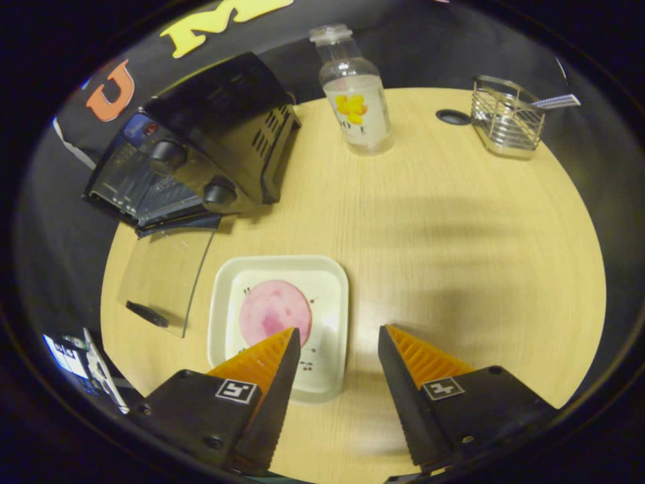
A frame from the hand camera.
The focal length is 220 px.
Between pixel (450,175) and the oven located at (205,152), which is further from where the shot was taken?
Pixel (450,175), by depth.

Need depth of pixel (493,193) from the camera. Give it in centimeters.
I'd estimate 17.3 centimeters.

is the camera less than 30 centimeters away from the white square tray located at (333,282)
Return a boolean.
True

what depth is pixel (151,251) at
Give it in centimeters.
Maybe 35.6 centimeters.

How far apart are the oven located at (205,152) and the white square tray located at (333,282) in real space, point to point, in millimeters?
I'd say 178 millimeters.

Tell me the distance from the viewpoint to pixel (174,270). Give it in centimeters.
Pixel (174,270) sits about 28.1 centimeters away.

